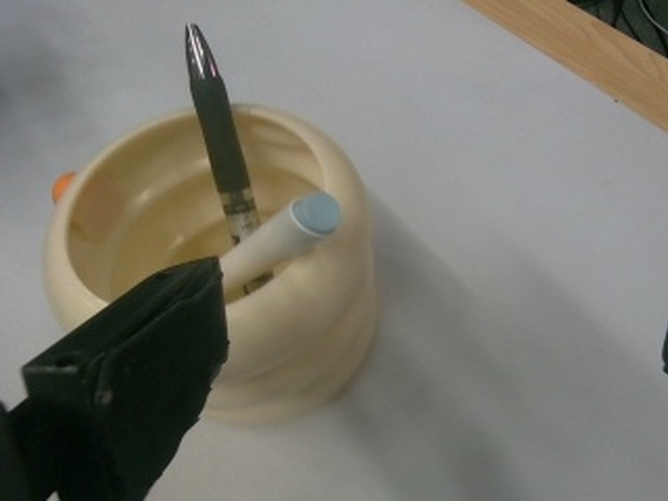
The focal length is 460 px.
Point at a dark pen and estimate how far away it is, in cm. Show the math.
Location: (216, 126)
Edge pixels: (202, 136), (234, 127)
Size in pixels = √((234 - 202)² + (136 - 127)²) = 33 px
Physical size ≈ 1.1 cm
Depth = focal length · physical size / size in pixels = 460 · 1.1 / 33 = 15.3 cm
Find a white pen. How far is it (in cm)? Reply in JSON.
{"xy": [278, 236], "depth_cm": 12.4}
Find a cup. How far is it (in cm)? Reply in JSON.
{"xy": [301, 345], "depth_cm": 13.7}
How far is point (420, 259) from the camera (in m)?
0.241
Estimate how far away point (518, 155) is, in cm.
27.9
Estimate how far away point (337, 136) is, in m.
0.287
